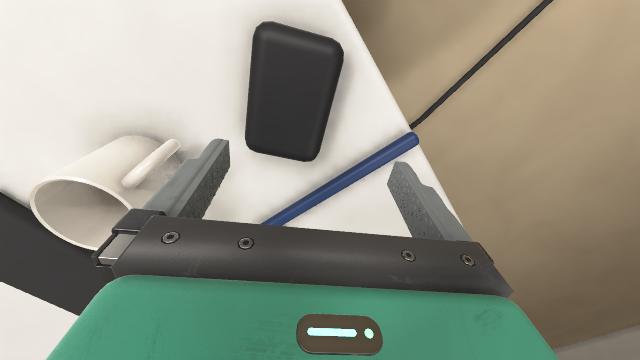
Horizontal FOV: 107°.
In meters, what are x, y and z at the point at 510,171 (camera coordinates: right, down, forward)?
(0.964, -0.043, 1.210)

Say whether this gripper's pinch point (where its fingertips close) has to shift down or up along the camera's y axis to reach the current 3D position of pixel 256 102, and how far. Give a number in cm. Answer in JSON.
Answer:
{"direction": "up", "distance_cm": 5.9}

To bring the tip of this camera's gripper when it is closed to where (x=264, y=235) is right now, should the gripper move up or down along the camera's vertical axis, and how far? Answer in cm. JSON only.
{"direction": "down", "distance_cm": 2.8}

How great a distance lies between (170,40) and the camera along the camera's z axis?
0.213 metres

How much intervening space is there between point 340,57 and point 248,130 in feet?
0.354

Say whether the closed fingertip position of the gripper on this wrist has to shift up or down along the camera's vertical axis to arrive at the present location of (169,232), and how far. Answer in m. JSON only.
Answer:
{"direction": "down", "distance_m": 0.026}

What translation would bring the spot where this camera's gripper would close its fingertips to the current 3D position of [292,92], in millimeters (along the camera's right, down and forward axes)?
(-20, -66, 48)

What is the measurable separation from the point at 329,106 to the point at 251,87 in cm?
7.2

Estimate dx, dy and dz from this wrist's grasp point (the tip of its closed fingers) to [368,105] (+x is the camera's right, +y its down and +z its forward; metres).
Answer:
(0.055, -0.067, 0.086)

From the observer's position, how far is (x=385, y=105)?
25.1 cm

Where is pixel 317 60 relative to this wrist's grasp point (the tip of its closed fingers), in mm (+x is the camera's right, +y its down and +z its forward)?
(2, -88, 35)

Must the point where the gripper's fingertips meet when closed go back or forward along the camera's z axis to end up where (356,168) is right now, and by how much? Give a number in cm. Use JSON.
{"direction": "forward", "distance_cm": 11.3}

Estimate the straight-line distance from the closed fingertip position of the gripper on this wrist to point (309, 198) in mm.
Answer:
136

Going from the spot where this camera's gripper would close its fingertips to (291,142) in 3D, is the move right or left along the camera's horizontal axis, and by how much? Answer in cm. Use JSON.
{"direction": "left", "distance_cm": 2.4}

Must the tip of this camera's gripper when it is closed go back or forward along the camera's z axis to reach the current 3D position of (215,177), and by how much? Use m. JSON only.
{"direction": "back", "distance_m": 0.032}

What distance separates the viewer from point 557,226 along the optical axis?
1.433 meters

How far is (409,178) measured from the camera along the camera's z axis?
0.483ft

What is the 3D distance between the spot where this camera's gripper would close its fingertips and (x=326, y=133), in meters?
0.109

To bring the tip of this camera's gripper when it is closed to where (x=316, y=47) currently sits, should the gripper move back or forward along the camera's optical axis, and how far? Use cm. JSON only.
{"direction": "forward", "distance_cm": 3.1}

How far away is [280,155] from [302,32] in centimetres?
11.2
